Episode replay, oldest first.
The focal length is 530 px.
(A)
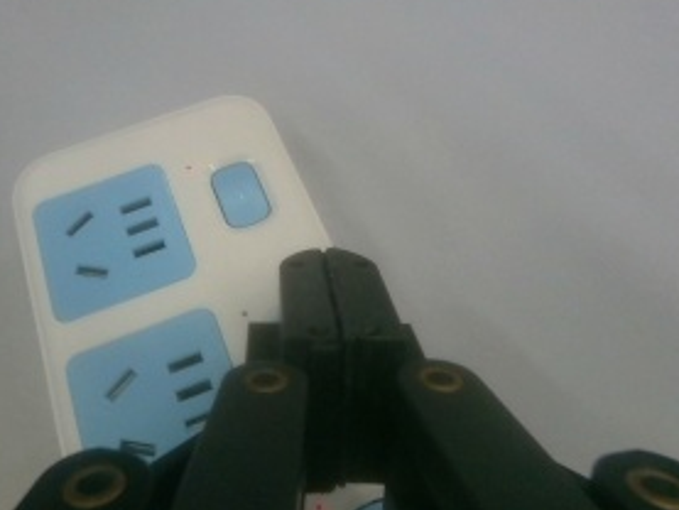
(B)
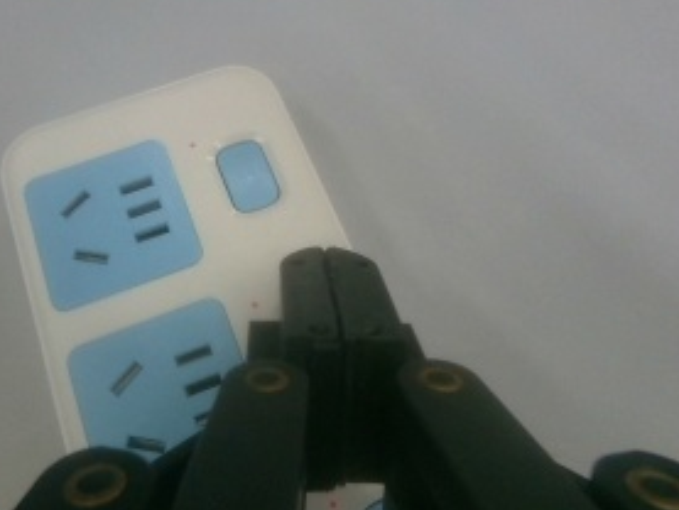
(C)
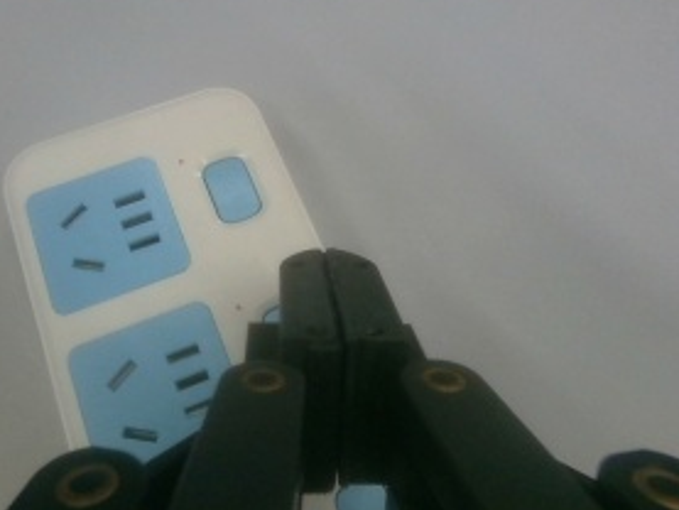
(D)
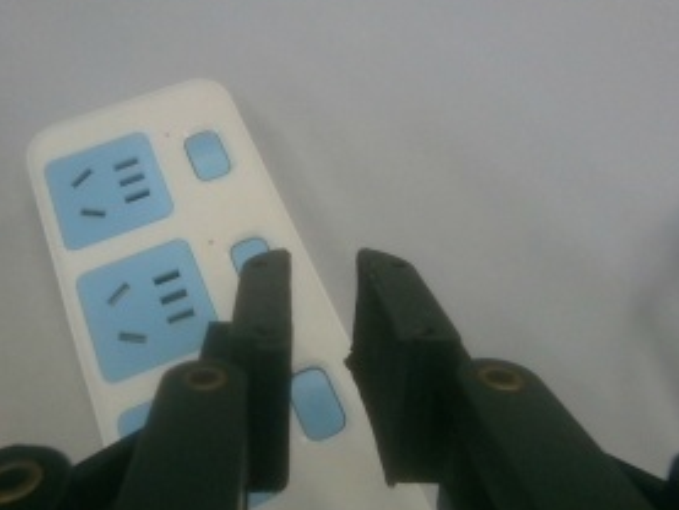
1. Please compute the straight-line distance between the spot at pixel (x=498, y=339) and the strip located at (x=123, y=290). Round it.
12 cm
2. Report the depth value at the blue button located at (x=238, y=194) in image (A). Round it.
13 cm
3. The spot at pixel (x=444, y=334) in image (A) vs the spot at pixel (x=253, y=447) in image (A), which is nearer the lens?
The spot at pixel (x=253, y=447) in image (A)
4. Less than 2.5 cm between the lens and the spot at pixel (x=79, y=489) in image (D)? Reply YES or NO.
NO
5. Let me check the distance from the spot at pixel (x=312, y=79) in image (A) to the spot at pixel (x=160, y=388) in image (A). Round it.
12 cm
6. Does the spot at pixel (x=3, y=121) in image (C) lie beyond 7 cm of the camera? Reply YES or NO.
YES
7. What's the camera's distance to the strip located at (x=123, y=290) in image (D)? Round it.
15 cm
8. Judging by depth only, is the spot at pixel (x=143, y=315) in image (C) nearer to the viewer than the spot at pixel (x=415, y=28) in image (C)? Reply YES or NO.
YES
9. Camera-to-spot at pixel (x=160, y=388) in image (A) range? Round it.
11 cm
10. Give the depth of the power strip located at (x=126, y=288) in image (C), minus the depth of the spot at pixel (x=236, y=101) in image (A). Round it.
-2 cm
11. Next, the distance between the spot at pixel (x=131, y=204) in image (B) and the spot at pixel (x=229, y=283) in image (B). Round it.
3 cm
